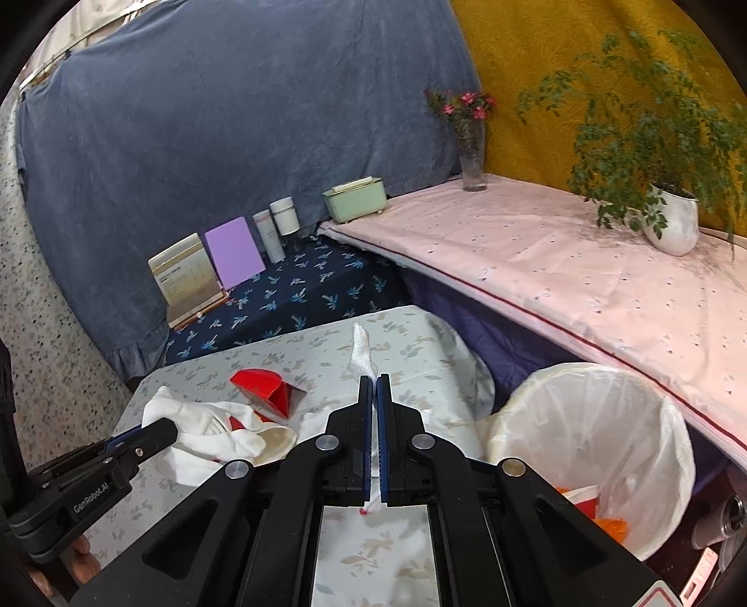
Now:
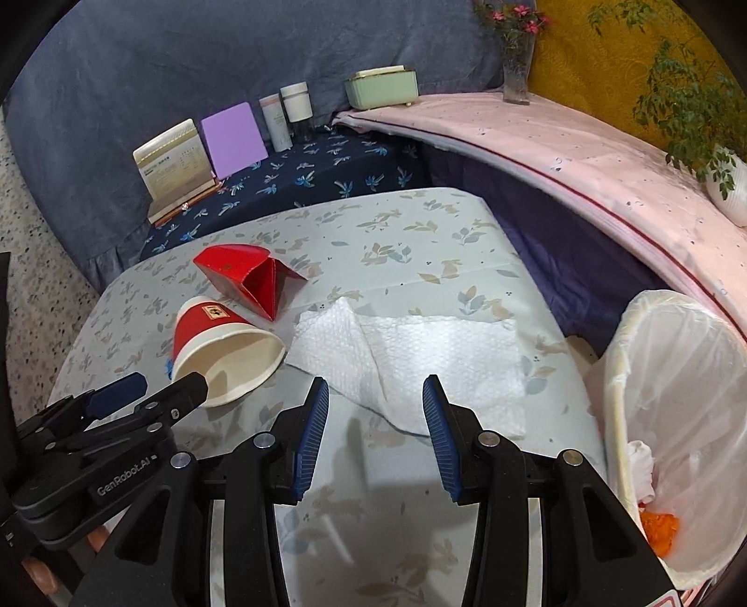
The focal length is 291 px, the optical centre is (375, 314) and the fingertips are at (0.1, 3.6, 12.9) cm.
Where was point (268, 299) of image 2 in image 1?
[283, 406]
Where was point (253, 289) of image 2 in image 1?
[274, 401]
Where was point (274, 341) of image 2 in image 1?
[289, 432]
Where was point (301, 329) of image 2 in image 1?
[305, 424]
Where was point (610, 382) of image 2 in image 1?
[490, 441]
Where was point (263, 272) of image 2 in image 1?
[279, 390]
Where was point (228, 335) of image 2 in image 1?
[263, 430]
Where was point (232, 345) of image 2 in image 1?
[265, 436]
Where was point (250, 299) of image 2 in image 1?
[272, 406]
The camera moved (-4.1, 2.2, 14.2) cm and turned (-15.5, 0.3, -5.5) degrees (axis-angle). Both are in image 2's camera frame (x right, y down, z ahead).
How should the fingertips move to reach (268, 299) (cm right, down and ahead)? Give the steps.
Same point in image 1: (283, 406)
Lens distortion: too large to triangulate
Estimated depth ≈ 21.7 cm
Right of the camera ≈ -8.4 cm
Down from the camera ≈ -1.2 cm
From the fingertips = (right, down, depth) - fingertips = (-8.4, -1.2, 21.7) - (0.1, 3.6, 12.9) = (-8.5, -4.8, 8.8) cm
Would the fingertips close on that exact spot? no
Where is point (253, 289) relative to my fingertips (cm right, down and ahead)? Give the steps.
Same point in image 1: (274, 401)
Lens distortion: too large to triangulate
Estimated depth ≈ 20.2 cm
Right of the camera ≈ -9.1 cm
Down from the camera ≈ -1.8 cm
From the fingertips = (right, down, depth) - fingertips = (-9.1, -1.8, 20.2) - (0.1, 3.6, 12.9) = (-9.2, -5.4, 7.3) cm
Would the fingertips close on that exact spot? no
